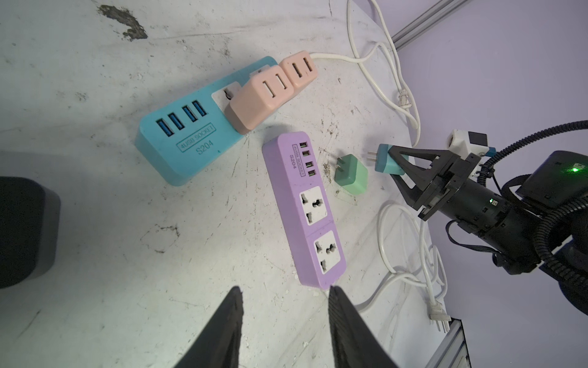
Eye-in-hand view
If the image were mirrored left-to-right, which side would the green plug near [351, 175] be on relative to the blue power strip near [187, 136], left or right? left
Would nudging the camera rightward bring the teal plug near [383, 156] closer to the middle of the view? yes
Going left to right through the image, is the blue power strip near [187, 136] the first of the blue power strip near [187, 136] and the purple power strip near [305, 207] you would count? yes
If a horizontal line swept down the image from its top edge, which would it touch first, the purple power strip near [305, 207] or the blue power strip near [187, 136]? the blue power strip
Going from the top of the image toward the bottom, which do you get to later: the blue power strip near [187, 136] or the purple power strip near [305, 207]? the purple power strip
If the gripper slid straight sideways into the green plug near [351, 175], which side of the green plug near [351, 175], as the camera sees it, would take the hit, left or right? left
